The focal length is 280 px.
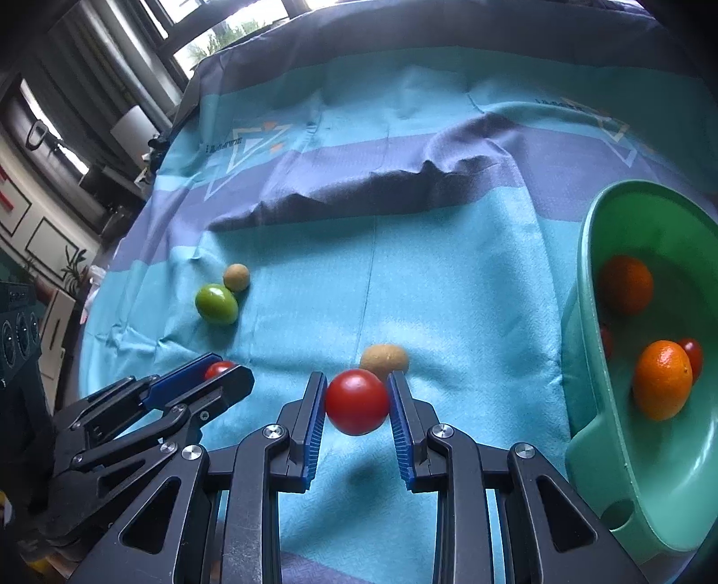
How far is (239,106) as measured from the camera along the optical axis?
1.346 ft

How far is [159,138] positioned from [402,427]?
0.83 metres

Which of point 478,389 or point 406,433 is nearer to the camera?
point 406,433

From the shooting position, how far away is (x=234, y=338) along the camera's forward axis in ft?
0.69

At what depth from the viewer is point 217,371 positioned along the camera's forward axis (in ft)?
0.47

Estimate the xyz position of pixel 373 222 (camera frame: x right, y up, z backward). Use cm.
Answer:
(1.3, 7.1, -21.9)

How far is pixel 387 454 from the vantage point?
0.13 m

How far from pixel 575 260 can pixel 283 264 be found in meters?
0.24

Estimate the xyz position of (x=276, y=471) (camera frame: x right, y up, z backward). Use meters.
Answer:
(-0.023, -0.045, -0.065)

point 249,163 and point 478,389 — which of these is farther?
point 249,163

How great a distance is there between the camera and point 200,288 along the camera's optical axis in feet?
0.70

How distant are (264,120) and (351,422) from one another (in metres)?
0.53

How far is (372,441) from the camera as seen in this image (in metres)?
0.14

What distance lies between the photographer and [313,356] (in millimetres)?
183

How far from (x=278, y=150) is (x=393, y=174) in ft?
0.80

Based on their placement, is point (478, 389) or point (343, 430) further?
point (478, 389)

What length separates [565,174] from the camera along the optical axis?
0.19 m

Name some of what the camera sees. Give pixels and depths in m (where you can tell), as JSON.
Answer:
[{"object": "tan fruit", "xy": [384, 359], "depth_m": 0.145}, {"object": "green bowl", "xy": [597, 454]}]
